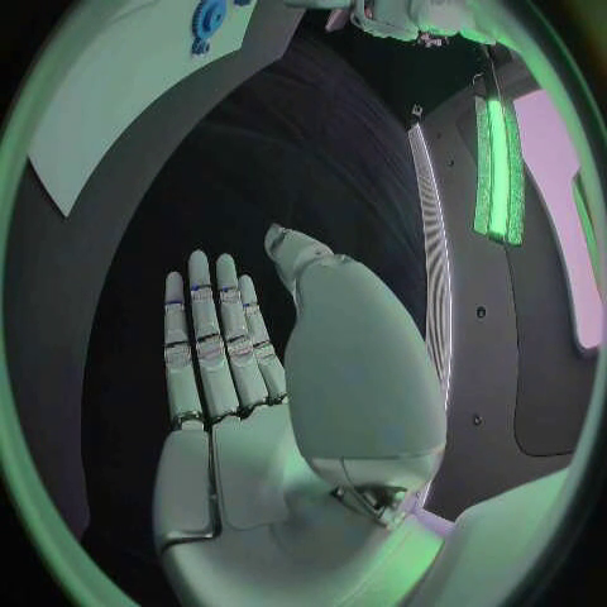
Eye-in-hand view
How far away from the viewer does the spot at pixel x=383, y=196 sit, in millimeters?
1100 millimeters

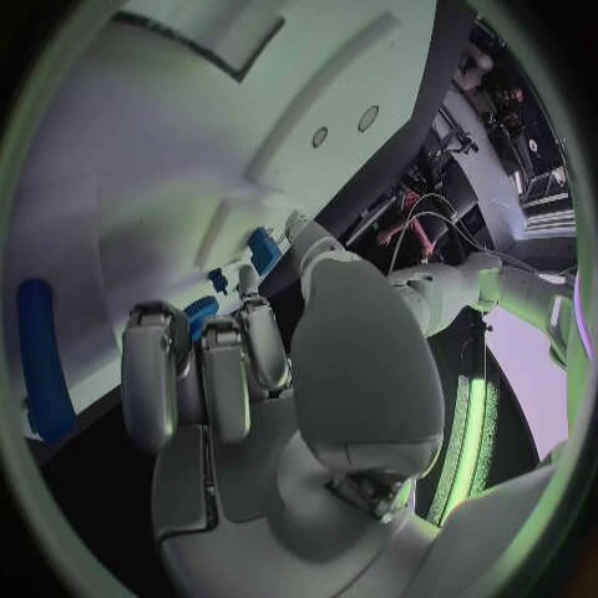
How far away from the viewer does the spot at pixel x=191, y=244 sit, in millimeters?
92 millimeters

